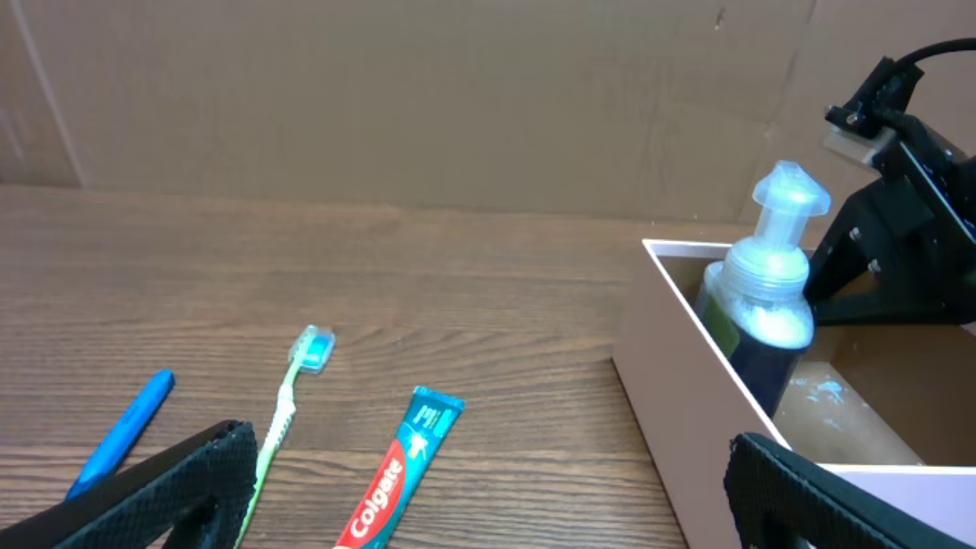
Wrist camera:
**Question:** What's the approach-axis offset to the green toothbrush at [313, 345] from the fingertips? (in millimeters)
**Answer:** The remaining forward travel before the fingers are even with the green toothbrush at [313, 345] is 229 mm.

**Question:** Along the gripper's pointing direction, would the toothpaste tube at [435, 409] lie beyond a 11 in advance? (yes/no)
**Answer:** No

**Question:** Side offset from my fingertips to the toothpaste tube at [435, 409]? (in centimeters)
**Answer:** The lateral move that lines the hand up with the toothpaste tube at [435, 409] is 3.4 cm left.

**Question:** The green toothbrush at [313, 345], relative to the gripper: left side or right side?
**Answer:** To bring the tool in line with the green toothbrush at [313, 345], nudge it left.

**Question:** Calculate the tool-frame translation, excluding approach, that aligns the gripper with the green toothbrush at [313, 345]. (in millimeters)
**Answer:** The in-plane displacement from the gripper axis to the green toothbrush at [313, 345] amounts to 128 mm left and 131 mm down.

